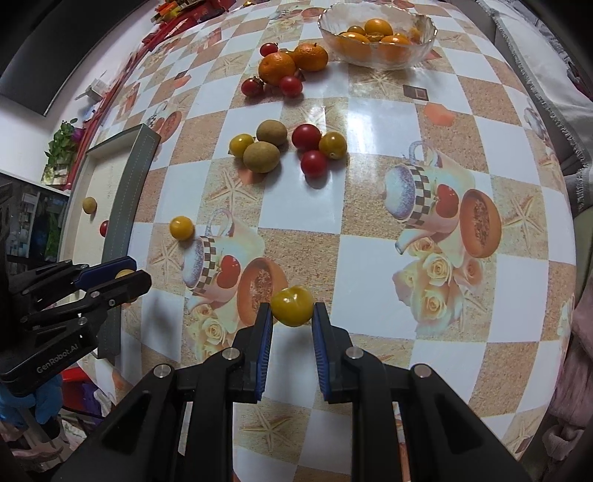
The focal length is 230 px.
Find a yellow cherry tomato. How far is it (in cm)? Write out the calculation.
Position in the image: (291, 305)
Endpoints: (287, 287), (299, 326)
Size in pixels = sqrt((299 - 287)**2 + (326 - 287)**2) = 41 px
Real size ~ 2.0 cm
Depth = focal length * real size / size in pixels = 230 * 2.0 / 41 = 11.2 cm
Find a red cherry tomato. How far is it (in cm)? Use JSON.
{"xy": [305, 136], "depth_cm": 15.4}
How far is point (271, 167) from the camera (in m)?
0.17
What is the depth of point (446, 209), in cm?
13.5
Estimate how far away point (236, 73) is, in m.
0.21
